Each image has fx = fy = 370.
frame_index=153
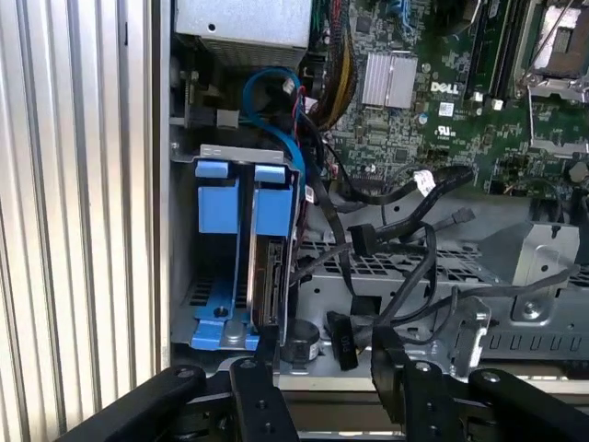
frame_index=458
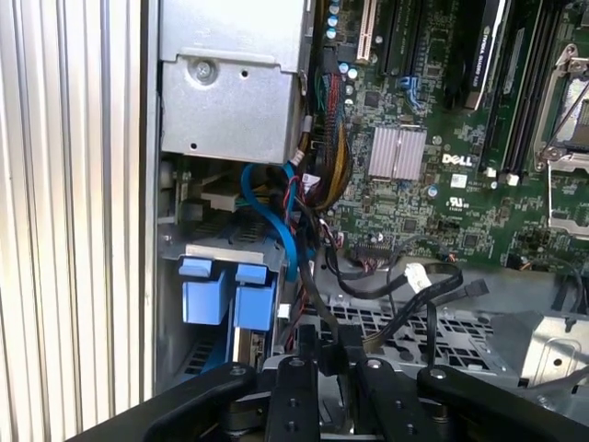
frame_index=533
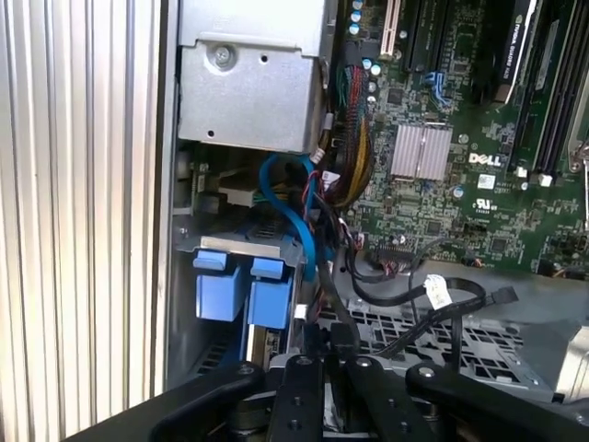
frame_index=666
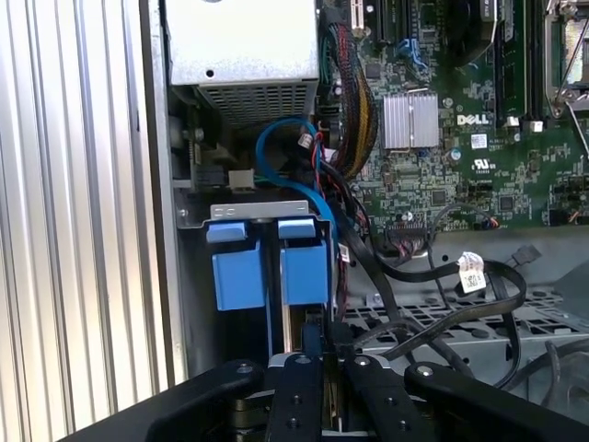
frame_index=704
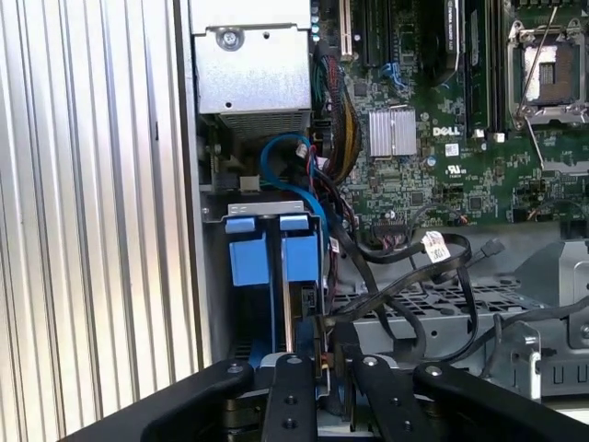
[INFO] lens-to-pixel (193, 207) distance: 20cm
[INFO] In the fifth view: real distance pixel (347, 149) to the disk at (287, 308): 12cm
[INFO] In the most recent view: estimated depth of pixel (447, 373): 10cm
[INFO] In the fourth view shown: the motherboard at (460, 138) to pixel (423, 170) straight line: 4cm
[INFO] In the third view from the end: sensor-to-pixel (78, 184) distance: 36cm
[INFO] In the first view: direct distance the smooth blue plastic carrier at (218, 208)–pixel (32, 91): 24cm
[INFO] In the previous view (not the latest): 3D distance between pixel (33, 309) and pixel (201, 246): 24cm
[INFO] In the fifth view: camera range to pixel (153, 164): 36cm
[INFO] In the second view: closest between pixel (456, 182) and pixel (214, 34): pixel (214, 34)
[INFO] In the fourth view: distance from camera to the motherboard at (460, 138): 30cm
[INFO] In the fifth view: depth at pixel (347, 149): 27cm
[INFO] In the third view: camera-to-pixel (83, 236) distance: 37cm
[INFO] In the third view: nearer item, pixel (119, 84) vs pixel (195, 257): pixel (195, 257)
